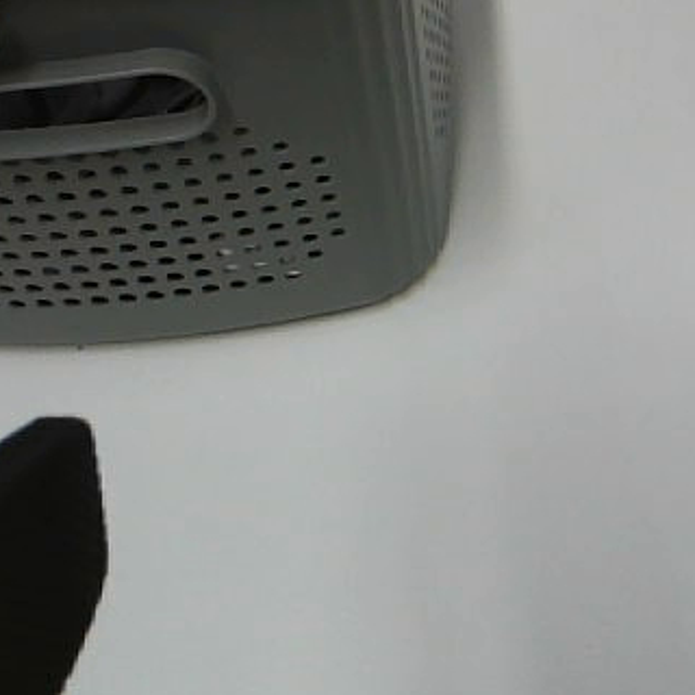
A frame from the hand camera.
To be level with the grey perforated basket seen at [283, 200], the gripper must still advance 245 mm.
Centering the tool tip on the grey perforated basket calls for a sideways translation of 69 mm left.
